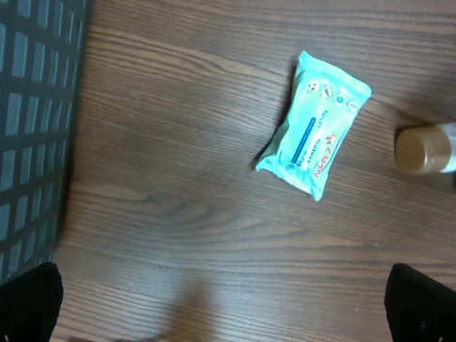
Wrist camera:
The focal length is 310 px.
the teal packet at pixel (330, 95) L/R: right
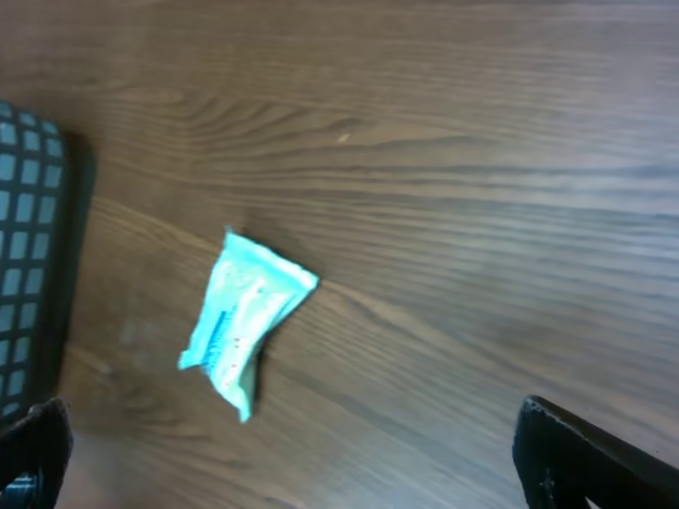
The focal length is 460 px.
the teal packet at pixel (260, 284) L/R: left
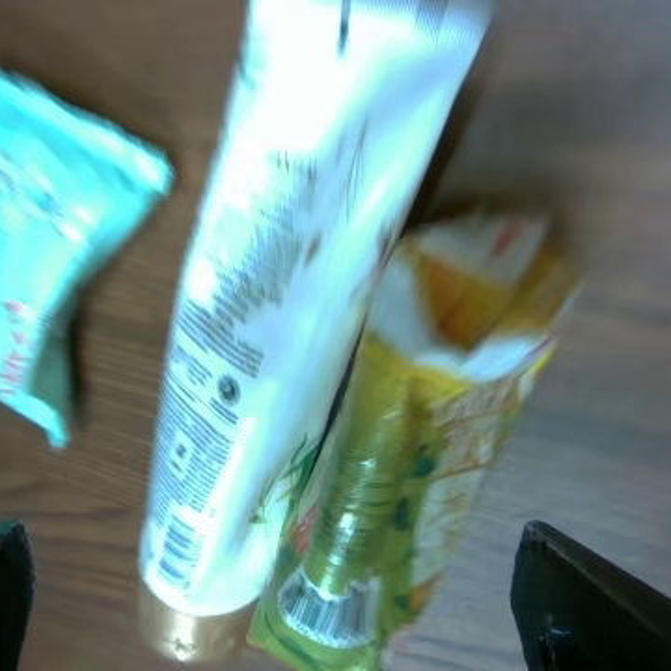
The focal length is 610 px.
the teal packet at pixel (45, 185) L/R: left
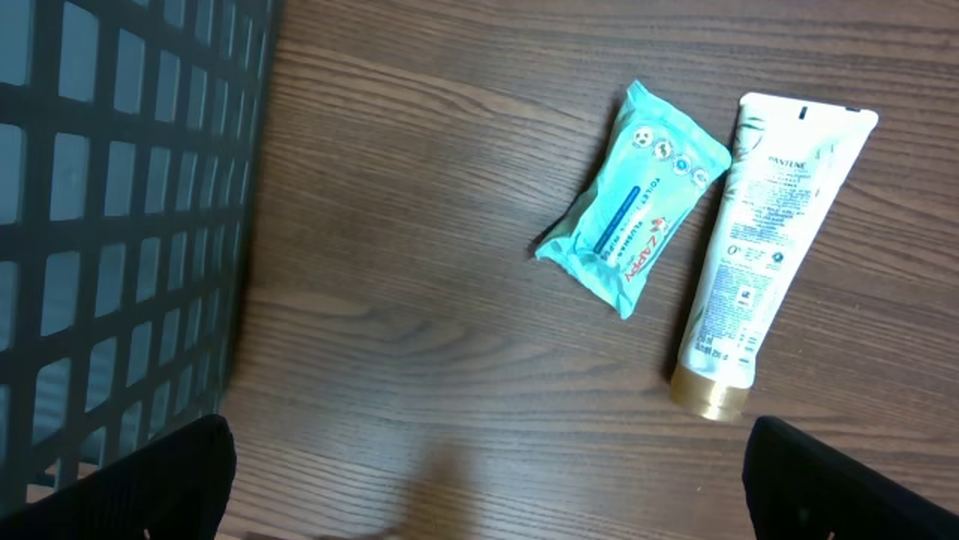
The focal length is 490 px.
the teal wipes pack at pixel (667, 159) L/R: right
